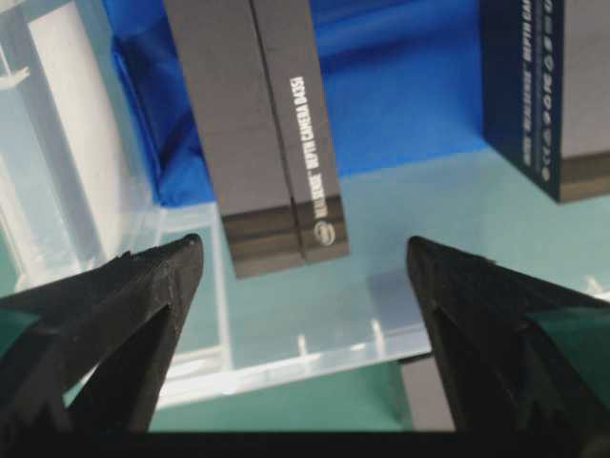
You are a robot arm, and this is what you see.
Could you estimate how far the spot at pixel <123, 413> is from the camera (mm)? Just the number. 125
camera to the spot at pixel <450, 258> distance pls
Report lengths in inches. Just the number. 5.3
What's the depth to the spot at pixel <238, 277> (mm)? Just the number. 270
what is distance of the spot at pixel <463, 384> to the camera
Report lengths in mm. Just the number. 128
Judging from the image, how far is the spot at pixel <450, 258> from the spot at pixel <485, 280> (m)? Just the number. 0.017
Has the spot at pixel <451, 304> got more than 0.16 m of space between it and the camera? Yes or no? No
